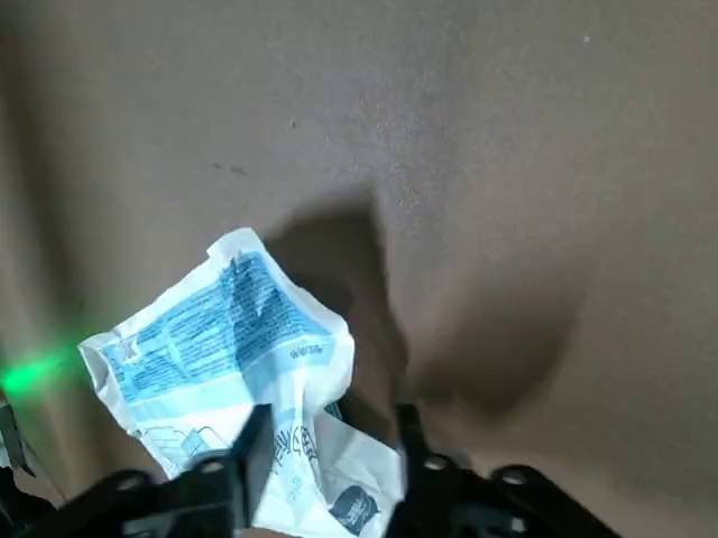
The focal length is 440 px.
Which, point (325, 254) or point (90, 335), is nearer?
point (325, 254)

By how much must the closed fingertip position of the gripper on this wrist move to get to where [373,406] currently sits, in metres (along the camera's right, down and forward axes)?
(0.013, -0.003, 0.010)

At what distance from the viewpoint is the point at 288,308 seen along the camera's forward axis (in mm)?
129

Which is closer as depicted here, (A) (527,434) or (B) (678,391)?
(B) (678,391)

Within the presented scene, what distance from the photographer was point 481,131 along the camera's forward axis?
4.26 inches

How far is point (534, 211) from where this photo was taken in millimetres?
108

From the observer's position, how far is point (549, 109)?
98mm

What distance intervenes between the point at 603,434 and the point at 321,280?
99 millimetres

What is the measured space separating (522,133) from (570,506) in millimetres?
83

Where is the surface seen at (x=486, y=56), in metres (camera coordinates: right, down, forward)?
(0.030, -0.050, 0.102)

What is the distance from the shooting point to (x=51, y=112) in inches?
8.93

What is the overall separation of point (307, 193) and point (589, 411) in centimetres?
10.7

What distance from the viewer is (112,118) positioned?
197mm

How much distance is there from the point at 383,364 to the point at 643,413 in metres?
0.078

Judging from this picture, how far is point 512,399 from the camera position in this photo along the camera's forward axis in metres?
0.130

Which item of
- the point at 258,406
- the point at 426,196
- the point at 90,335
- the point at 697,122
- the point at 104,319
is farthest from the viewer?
the point at 90,335

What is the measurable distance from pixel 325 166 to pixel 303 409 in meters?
0.076

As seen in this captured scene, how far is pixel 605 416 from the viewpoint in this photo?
0.380ft

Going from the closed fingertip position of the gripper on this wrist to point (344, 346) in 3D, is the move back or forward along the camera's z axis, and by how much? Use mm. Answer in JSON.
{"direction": "back", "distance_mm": 26}

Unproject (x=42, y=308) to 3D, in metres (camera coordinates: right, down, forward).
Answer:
(-0.256, 0.031, 0.346)

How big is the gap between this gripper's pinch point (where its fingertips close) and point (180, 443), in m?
0.062

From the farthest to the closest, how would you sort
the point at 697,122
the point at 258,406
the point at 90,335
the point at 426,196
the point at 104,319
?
the point at 90,335
the point at 104,319
the point at 258,406
the point at 426,196
the point at 697,122

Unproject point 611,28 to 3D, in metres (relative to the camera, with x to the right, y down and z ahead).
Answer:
(0.051, -0.049, 0.087)

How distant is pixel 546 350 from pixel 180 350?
116 mm

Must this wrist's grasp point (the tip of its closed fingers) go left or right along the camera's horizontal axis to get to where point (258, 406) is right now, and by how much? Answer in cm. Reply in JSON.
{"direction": "left", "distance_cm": 2.5}

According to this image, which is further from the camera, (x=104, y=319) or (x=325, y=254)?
(x=104, y=319)

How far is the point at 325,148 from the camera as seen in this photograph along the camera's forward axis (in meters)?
0.136
